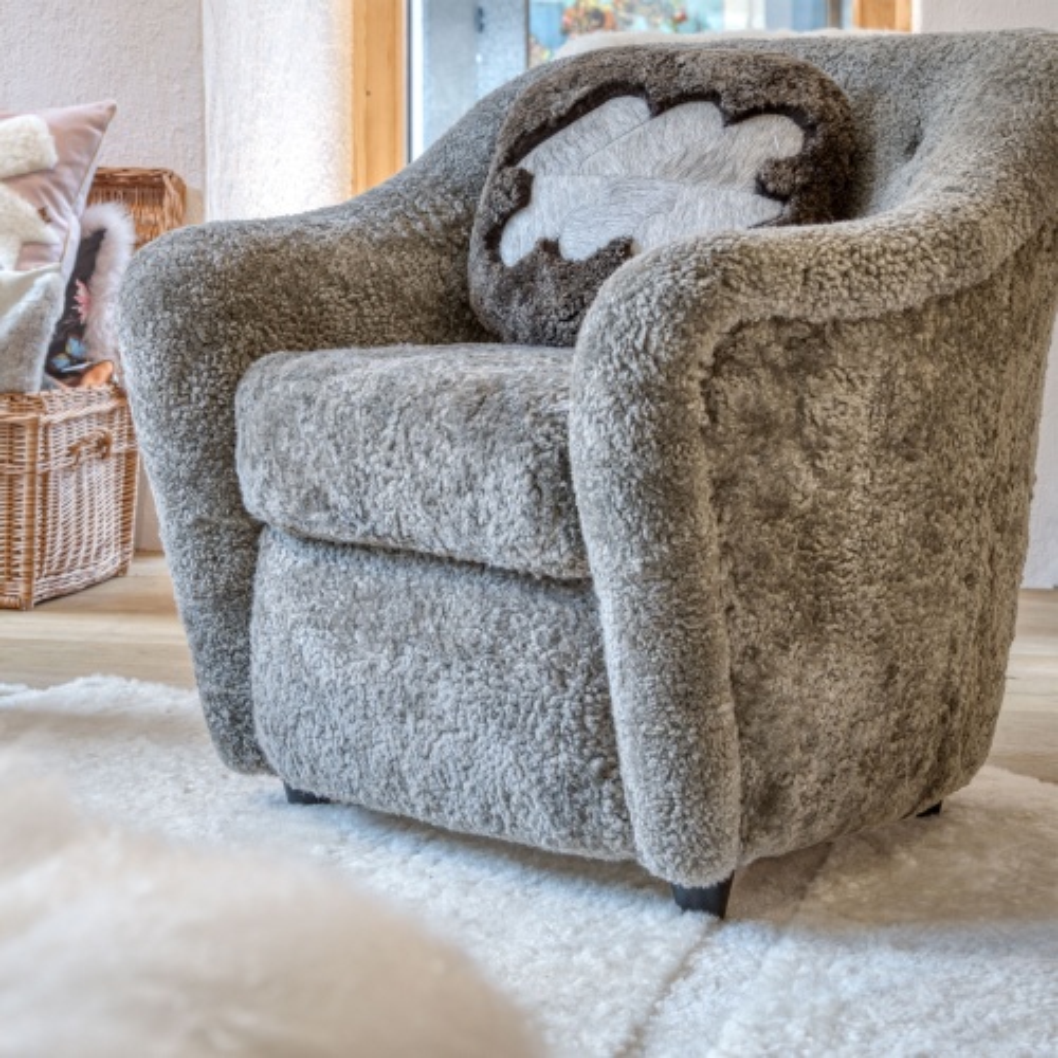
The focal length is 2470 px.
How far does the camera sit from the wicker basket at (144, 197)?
approx. 15.8 ft

